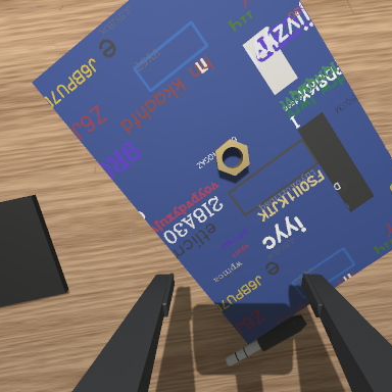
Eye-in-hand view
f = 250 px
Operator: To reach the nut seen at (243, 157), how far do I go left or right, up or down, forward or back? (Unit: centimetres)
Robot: right: 0.5, up: 5.4, forward: 4.3
